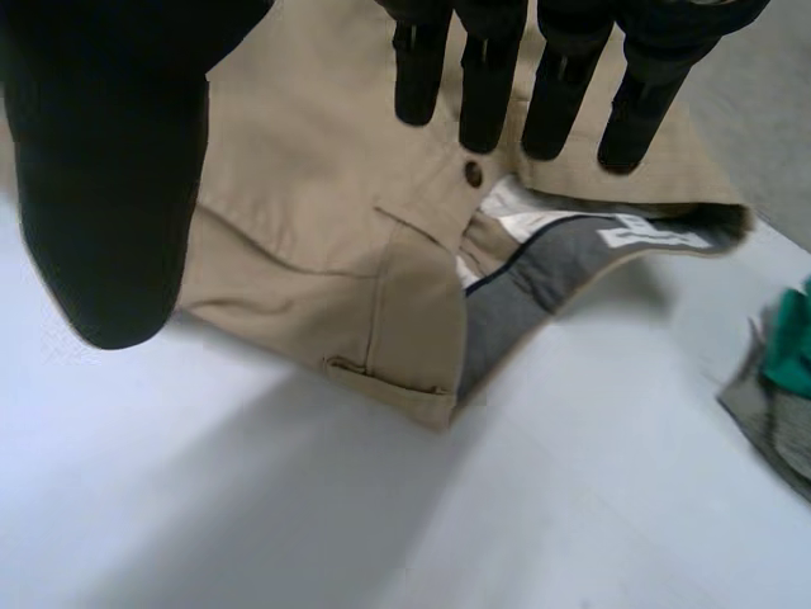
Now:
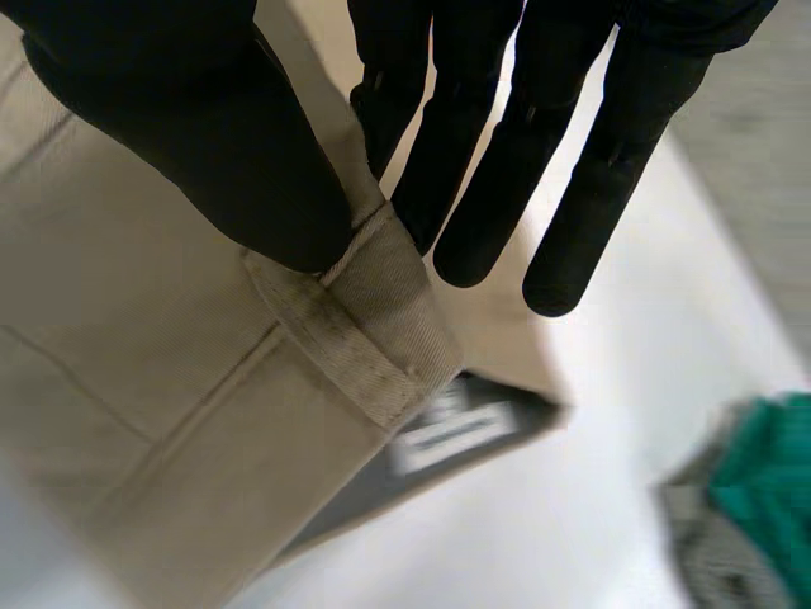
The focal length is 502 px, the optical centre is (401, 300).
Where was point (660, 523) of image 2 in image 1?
[735, 427]
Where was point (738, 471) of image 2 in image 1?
[782, 349]
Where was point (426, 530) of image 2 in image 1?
[509, 482]
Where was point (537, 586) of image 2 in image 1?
[636, 509]
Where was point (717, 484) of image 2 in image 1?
[769, 367]
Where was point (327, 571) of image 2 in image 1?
[430, 535]
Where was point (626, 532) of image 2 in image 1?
[704, 443]
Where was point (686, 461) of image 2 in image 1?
[737, 368]
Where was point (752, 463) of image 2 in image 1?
[792, 338]
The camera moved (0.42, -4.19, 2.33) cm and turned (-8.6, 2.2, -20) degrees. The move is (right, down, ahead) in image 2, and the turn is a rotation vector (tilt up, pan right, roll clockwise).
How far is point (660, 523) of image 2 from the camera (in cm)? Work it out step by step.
Match in image 1: (735, 427)
Lens distortion: small
Corrected for the turn = (735, 427) rotated by (8.6, -2.2, 20) degrees = (649, 444)
Disparity in y = 444 - 523 = -79 px
Pixels from centre = 444 - 300 = 144 px
Depth = (focal length × move down - pixels from centre × move ahead) / disparity = (502 × (-4.19) - 144 × 2.33) / (-79) = (-2103.38 - 335.52) / (-79) = -2438.9 / (-79) = 30.9 cm
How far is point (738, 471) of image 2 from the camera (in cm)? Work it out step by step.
Match in image 1: (782, 349)
Lens distortion: small
Corrected for the turn = (782, 349) rotated by (8.6, -2.2, 20) degrees = (720, 393)
Disparity in y = 393 - 471 = -78 px
Pixels from centre = 393 - 300 = 93 px
Depth = (focal length × move down - pixels from centre × move ahead) / disparity = (502 × (-4.19) - 93 × 2.33) / (-78) = (-2103.38 - 216.69) / (-78) = -2320.07 / (-78) = 29.7 cm
